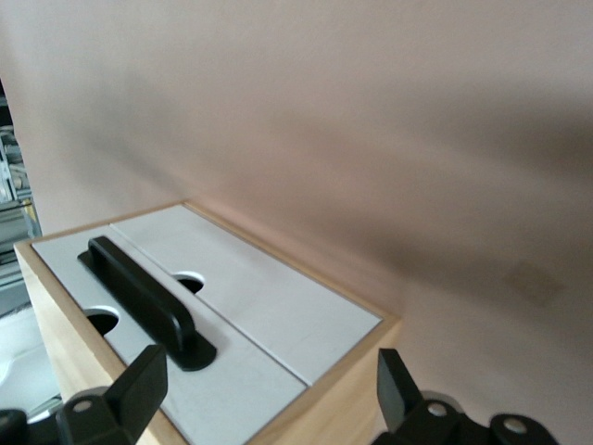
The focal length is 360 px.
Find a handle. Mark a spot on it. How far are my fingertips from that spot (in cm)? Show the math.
Where the fingertips would meet: at (275, 354), depth ~ 16.4 cm
Handle: at (153, 306), depth ~ 28.7 cm
Ahead = object depth - fingertip depth = 28.7 - 16.4 = 12.3 cm
Right of the fingertips ~ -10.6 cm
Down from the fingertips ~ 0.7 cm
Straight-line distance = sqrt(ahead**2 + right**2 + down**2) = sqrt(12.3**2 + (-10.6)**2 + 0.7**2) = 16.3 cm
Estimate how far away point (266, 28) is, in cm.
32.3
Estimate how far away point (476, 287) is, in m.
0.260
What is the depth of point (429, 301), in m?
0.290
